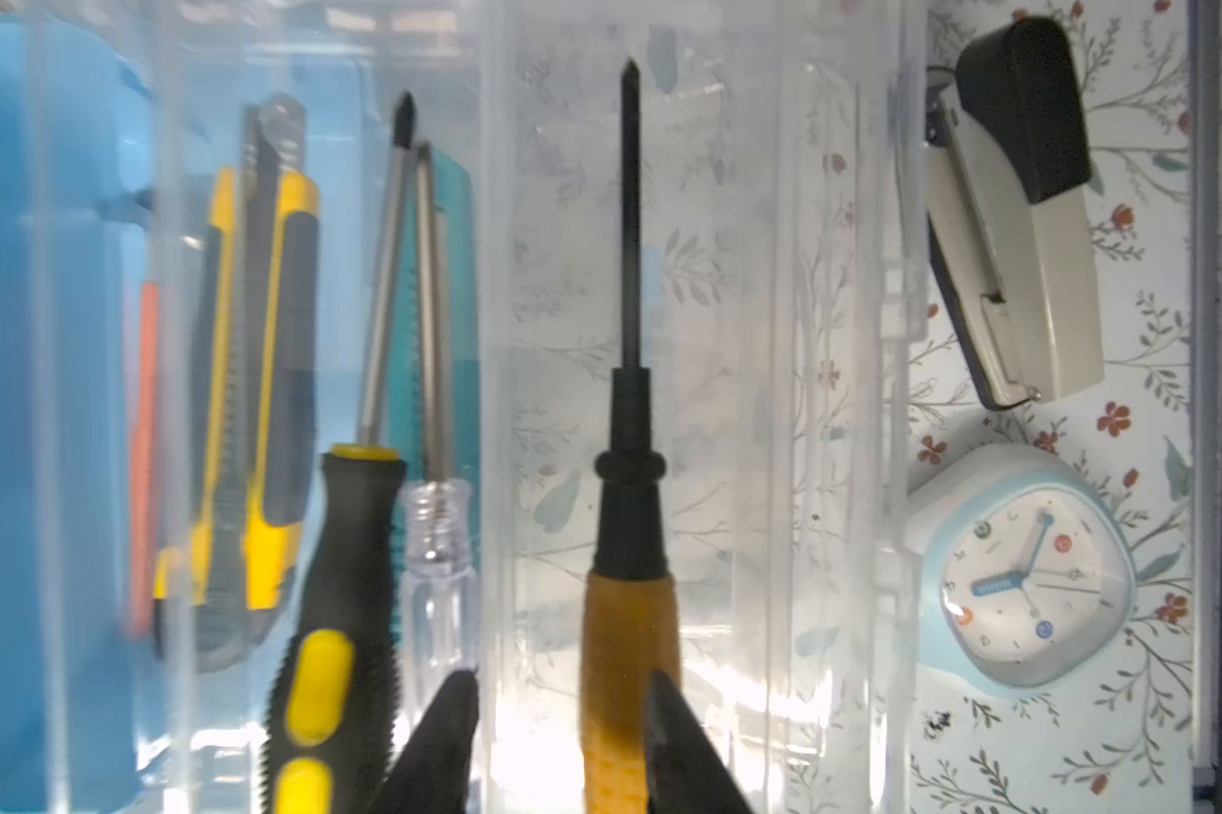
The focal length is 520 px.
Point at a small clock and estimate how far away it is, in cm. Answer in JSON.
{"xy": [1014, 537], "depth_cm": 23.5}
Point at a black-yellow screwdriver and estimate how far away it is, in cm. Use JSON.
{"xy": [335, 695], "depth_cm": 10.3}
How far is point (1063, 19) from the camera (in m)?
0.256
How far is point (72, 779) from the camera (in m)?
0.151
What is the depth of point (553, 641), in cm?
26.2
